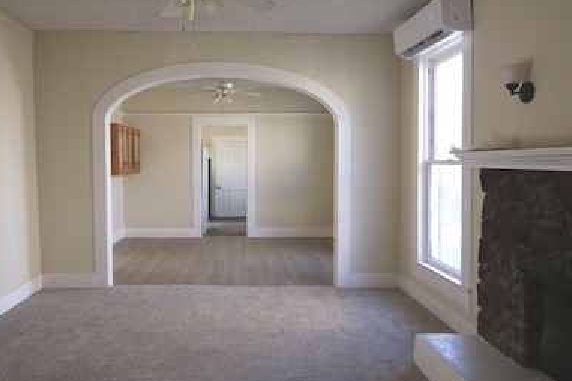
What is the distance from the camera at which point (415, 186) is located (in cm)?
443

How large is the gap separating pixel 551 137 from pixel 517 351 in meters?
1.18

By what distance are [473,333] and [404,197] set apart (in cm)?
168

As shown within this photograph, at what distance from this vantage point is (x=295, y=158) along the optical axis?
26.5ft

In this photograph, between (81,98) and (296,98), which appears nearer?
(81,98)

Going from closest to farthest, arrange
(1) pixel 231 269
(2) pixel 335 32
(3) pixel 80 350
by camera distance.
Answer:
(3) pixel 80 350
(2) pixel 335 32
(1) pixel 231 269

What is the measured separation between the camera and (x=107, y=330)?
3373 mm

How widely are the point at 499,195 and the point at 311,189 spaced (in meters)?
5.47

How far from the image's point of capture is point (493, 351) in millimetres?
2685

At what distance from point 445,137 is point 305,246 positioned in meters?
3.61

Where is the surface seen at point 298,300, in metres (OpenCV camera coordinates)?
(0.10, 1.06, 4.28)

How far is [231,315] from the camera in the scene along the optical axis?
379cm

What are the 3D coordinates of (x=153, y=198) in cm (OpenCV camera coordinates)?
(-245, 15, 799)

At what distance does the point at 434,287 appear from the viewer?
401 cm

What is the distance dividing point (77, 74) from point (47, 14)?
685 mm

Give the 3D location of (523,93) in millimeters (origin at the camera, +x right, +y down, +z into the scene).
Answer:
(1385, -570, 2768)

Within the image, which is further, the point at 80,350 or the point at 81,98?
the point at 81,98

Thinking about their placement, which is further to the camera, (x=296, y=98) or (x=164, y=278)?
(x=296, y=98)

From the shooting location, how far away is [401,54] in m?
4.13

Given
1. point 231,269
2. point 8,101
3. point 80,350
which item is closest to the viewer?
point 80,350

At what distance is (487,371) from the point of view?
2437 millimetres

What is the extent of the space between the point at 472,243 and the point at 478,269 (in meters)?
0.27

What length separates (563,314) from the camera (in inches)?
97.0
